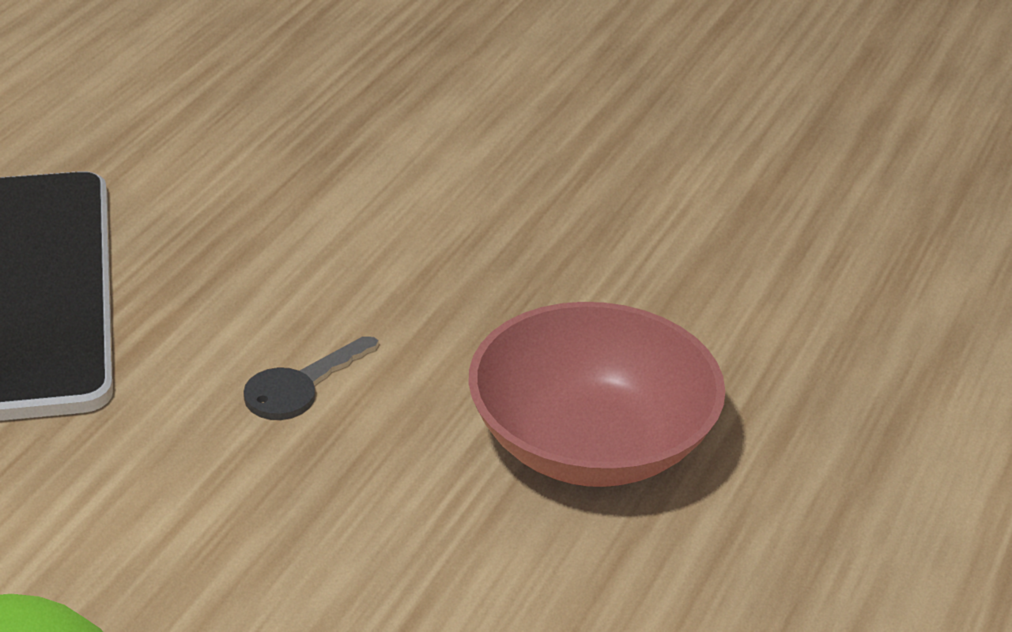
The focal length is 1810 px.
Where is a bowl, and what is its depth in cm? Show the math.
Position in the image: (596, 391)
Edges: (471, 394), (724, 394)
Size in the image = 724 - 471 = 253 px
Actual size ≈ 8.6 cm
Distance = focal length · actual size / size in the image = 1810 · 8.6 / 253 = 61.5 cm
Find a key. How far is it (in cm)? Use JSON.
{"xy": [297, 385], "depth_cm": 64.6}
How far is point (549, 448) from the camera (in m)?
0.624
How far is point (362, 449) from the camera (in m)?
0.626
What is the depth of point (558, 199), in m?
0.750
